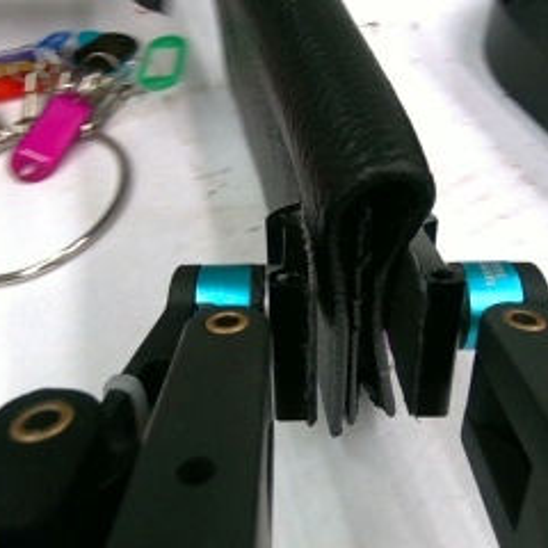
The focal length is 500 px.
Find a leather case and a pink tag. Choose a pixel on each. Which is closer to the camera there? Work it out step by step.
Leather case: pixel (336, 151), depth: about 8.5 cm
Pink tag: pixel (44, 144), depth: about 21.4 cm
Depths: 8.5 < 21.4
Closer to the camera: leather case
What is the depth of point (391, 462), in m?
0.138
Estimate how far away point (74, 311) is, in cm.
17.2
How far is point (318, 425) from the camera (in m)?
0.145
